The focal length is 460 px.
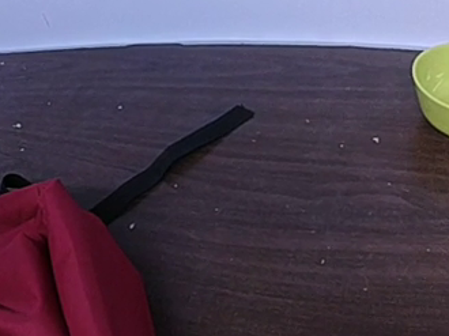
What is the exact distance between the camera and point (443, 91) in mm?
399

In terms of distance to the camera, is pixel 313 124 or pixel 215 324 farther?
pixel 313 124

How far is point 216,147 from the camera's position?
16.88 inches

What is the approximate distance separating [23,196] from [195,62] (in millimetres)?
279

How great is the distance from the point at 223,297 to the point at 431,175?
0.20 metres

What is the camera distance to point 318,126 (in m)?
0.42

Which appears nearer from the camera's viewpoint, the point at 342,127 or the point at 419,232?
the point at 419,232

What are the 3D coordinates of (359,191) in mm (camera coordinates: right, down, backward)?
(108, 19, -359)

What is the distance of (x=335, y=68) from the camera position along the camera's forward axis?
487 millimetres

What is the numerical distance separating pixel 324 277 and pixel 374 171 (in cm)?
11.1

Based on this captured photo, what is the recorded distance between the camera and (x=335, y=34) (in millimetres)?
536

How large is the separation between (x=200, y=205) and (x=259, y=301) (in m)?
0.10

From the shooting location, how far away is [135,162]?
1.433ft

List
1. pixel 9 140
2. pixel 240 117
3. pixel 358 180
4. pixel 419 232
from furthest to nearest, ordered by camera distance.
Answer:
1. pixel 9 140
2. pixel 240 117
3. pixel 358 180
4. pixel 419 232

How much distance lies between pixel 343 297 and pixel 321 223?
0.07 meters

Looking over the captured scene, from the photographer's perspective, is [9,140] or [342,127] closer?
[342,127]

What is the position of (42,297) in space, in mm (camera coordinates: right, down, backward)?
(-116, 82, -271)

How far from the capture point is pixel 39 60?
0.65 metres

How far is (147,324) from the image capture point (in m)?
0.28

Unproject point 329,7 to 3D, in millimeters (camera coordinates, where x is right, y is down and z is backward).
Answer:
(123, -191, -515)

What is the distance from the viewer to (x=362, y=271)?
0.31m

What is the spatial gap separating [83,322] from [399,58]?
422 mm

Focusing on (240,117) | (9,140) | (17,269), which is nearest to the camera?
(17,269)
